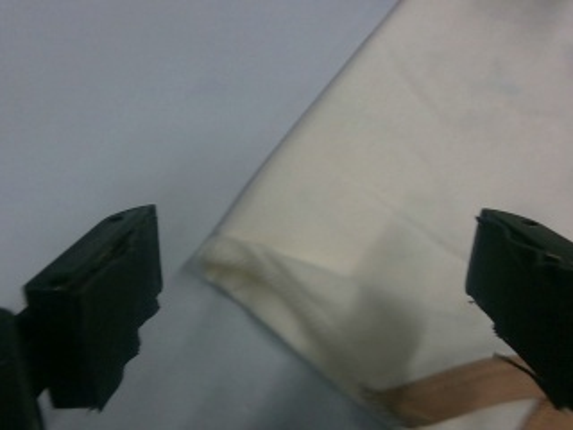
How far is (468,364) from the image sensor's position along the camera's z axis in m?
0.122

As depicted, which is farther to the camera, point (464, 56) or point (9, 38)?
point (464, 56)

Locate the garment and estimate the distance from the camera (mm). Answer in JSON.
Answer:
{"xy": [401, 224], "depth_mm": 143}

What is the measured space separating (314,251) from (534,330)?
72 mm

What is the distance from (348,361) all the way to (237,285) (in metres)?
0.042

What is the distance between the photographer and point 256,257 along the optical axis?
0.131 m

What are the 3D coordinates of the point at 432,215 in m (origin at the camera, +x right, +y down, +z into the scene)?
(0.054, 0.000, 0.146)

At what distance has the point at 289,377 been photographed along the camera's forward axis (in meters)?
0.117

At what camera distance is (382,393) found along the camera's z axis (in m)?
0.116

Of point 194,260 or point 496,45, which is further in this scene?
point 496,45

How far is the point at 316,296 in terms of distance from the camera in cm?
12.8

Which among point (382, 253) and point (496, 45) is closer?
point (382, 253)

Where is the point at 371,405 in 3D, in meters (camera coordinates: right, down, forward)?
(0.025, 0.056, 0.115)

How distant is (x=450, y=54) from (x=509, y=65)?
0.097ft

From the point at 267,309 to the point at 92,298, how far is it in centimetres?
6.8

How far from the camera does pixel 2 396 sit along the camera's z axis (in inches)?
1.87

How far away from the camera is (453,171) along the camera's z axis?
0.156 m

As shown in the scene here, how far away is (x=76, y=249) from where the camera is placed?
2.89 inches
